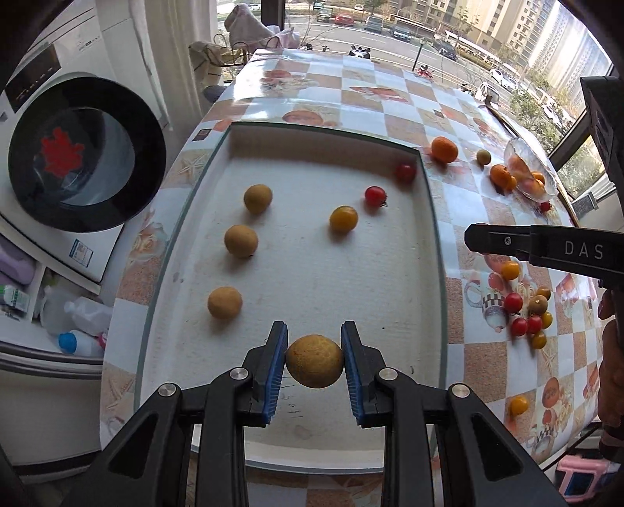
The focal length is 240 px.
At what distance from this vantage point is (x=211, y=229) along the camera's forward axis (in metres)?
0.199

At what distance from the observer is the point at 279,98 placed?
11.59 inches

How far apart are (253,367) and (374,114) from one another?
354 mm

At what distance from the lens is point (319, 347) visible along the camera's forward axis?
0.339ft

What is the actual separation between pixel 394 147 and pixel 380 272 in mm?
138

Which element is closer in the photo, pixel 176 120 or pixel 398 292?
pixel 398 292

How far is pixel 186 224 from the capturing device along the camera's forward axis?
174 millimetres

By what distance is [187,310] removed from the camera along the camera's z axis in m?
0.171

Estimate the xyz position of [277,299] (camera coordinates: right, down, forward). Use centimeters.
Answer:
(-2.8, 2.5, 17.9)

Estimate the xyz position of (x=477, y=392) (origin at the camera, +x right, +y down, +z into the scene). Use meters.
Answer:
(0.153, 0.118, 0.165)

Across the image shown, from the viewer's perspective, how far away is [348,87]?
0.327 metres

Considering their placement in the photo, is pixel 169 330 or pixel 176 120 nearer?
pixel 169 330

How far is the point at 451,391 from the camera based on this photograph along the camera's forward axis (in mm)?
64

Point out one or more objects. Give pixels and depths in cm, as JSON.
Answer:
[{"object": "tan longan", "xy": [315, 361], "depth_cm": 9.9}]

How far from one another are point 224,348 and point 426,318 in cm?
16.0

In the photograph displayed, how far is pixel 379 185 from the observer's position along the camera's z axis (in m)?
0.236

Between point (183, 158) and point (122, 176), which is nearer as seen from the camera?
point (183, 158)

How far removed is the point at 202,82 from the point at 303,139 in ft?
2.864
